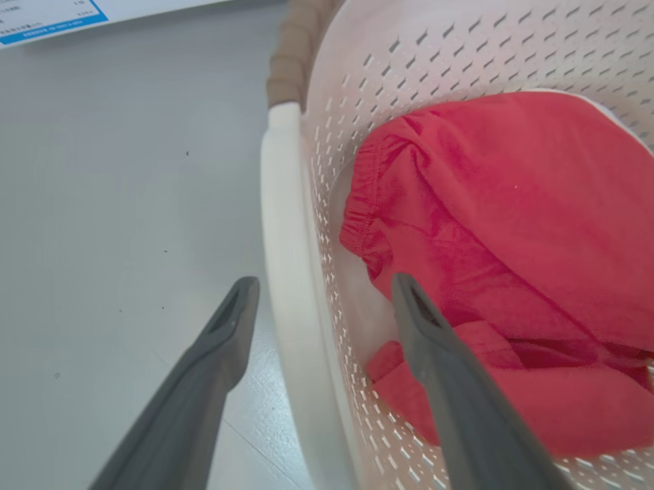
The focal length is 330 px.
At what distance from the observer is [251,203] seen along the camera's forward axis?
242mm

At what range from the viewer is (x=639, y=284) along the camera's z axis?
16.7 centimetres

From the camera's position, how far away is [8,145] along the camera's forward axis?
237mm

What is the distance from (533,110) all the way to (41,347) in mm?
349

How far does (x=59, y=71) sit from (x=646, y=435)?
42.6 cm

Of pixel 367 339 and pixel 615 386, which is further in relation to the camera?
pixel 367 339

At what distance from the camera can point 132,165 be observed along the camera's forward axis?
0.240 m

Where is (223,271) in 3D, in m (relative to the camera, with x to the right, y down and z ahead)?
(-0.074, 0.019, 0.238)

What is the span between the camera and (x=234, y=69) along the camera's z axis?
25.3 cm

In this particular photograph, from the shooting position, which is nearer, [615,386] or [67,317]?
[615,386]

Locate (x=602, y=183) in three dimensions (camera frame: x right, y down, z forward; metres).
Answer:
(0.149, -0.034, 0.176)

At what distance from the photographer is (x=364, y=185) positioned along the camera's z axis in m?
0.194

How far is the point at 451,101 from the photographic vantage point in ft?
0.664

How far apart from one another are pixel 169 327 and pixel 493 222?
21.8 centimetres

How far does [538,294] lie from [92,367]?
0.288 metres

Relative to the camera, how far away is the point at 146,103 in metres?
0.247
